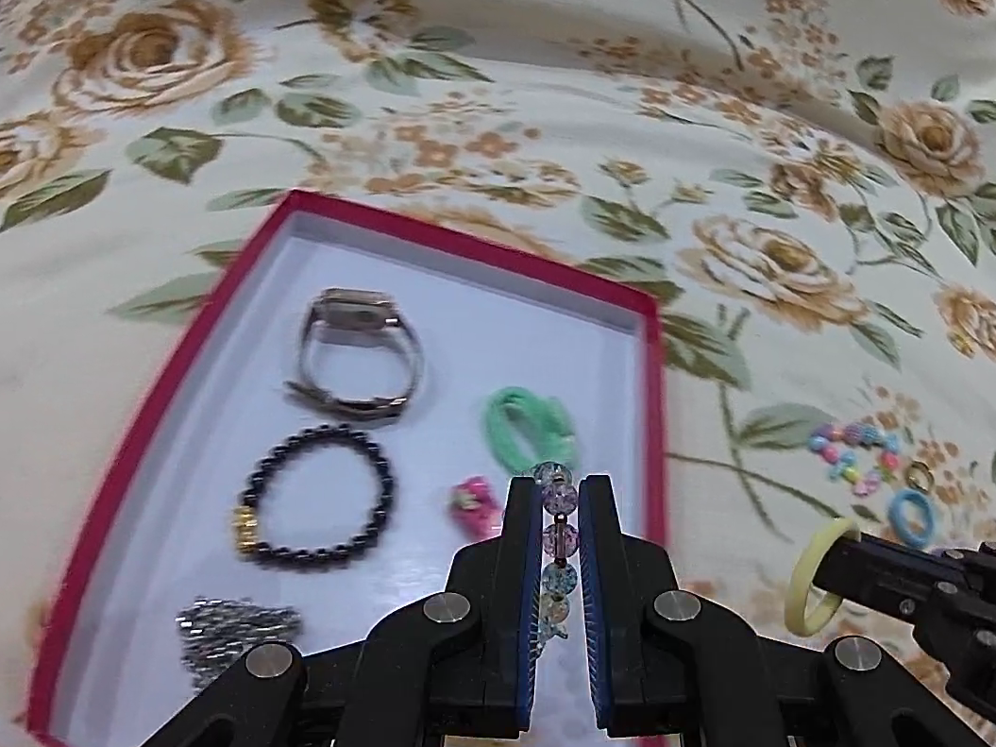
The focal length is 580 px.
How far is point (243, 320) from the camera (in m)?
0.252
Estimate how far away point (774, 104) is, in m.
0.576
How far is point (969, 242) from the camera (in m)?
0.605
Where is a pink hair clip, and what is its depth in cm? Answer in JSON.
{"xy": [474, 507], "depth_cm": 22.4}
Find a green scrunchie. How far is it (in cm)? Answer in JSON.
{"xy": [515, 417], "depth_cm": 26.9}
